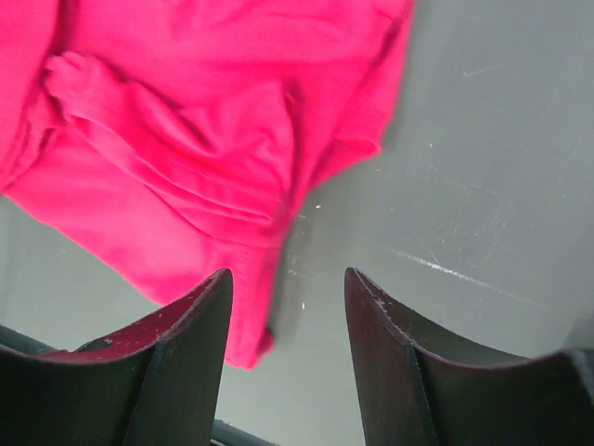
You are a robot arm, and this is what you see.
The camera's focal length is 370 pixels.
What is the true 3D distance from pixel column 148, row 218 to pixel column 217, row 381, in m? 0.175 m
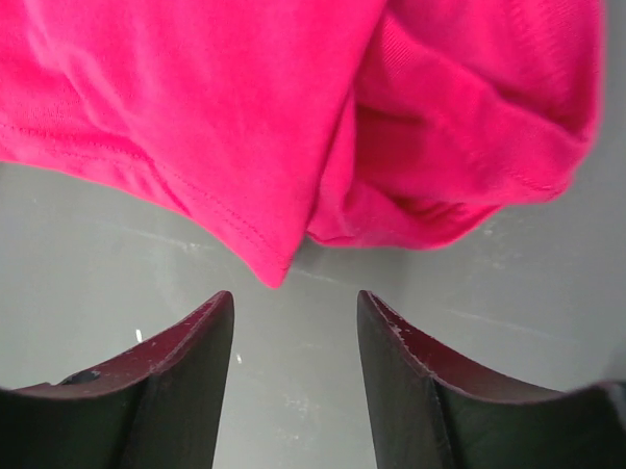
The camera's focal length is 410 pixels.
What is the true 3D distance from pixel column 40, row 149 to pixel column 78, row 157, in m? 0.015 m
